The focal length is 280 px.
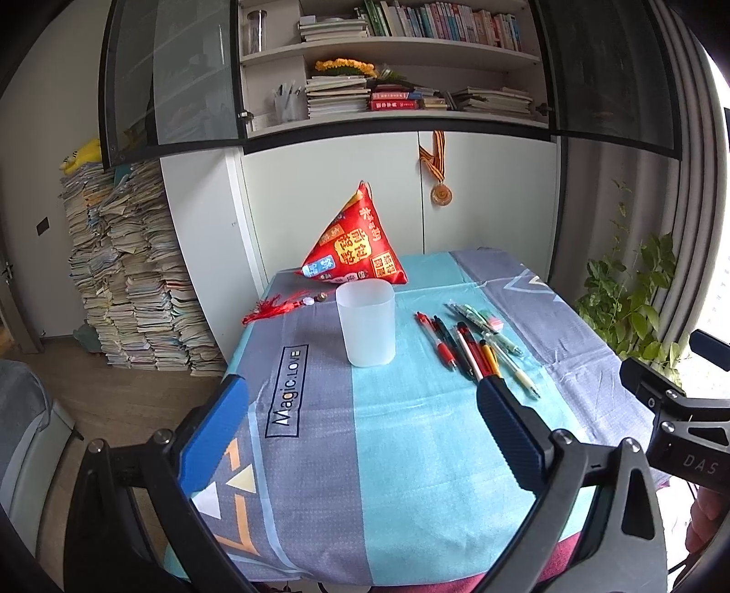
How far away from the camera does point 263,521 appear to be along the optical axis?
18.2 cm

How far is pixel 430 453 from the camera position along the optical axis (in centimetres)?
24.2

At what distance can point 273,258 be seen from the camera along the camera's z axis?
858 millimetres

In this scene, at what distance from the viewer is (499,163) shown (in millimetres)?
743

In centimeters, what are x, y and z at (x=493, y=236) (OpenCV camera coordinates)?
(43.2, -21.1, 86.5)

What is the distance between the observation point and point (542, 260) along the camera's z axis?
3.029 feet

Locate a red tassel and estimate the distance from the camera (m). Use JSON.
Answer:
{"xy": [269, 310], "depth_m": 0.492}

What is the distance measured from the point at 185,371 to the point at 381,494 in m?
1.255

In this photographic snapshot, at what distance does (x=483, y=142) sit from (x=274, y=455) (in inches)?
35.87

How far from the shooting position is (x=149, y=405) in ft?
2.936

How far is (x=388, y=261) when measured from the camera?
0.523m

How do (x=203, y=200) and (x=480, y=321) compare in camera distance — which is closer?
(x=480, y=321)

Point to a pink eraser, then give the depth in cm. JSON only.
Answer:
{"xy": [495, 324], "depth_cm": 39.5}

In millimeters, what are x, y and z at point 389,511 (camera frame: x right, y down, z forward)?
(20, 187, 193)

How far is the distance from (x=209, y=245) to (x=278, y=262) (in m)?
0.236

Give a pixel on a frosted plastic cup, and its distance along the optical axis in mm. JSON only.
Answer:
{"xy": [365, 322], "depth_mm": 325}

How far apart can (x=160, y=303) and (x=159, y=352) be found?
1.003 ft

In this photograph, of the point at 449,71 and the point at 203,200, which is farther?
the point at 449,71

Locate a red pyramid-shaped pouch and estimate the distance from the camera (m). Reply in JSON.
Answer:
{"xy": [361, 244], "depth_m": 0.498}

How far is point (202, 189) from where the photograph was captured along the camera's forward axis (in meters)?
0.662

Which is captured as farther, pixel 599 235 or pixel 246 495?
pixel 599 235
